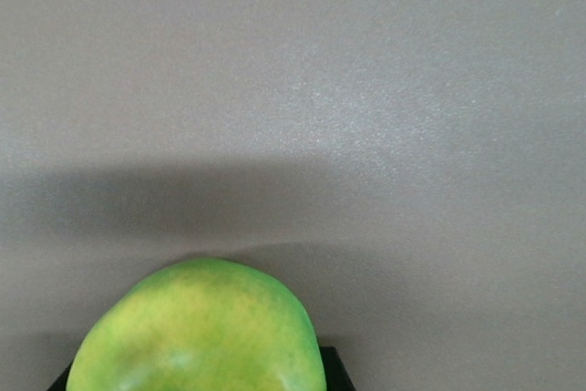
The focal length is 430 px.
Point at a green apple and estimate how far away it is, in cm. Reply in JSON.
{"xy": [197, 374], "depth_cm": 11.1}
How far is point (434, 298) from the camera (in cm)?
16.4
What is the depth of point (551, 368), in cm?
16.3
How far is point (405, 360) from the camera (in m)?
0.17
